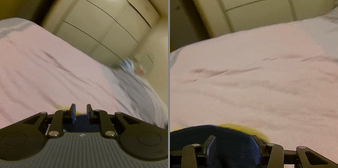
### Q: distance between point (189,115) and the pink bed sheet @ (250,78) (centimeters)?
Roughly 21.1 cm in a straight line.

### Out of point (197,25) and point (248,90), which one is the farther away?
Looks like point (197,25).

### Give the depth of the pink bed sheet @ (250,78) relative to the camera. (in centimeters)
Its depth is about 43.7 cm.

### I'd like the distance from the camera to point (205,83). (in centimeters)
49.5 cm or so.

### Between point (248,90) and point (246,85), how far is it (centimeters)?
Looks like 2.8 cm.

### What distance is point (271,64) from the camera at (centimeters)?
It's roughly 47.7 cm from the lens.

